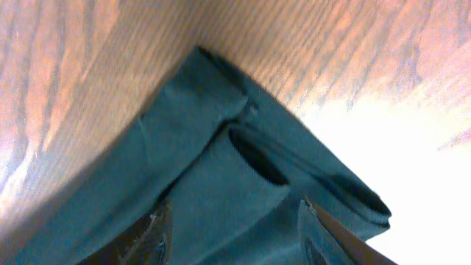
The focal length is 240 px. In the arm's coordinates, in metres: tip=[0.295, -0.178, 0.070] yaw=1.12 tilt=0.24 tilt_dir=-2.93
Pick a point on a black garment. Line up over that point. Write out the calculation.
Black garment: at (218, 149)
Going straight down, the gripper lands at: (249, 156)
Error right in the image ≈ -0.022 m
Error up in the image ≈ 0.004 m
Image right, in the arm's axes = (cos(yaw), sin(yaw)) = (cos(1.12), sin(1.12)) = (0.436, 0.900)
Image up, in the arm's axes = (-sin(yaw), cos(yaw)) = (-0.900, 0.436)
Move = error right × image right + error up × image up = -0.022 × (0.436, 0.900) + 0.004 × (-0.900, 0.436) = (-0.013, -0.018) m
Target = tip + move = (0.295, -0.178) + (-0.013, -0.018) = (0.282, -0.196) m
Distance to move = √((-0.013)² + (-0.018)²) = 0.022 m
Lined up already (within 0.02 m)? 0.022 ≥ 0.02, so no
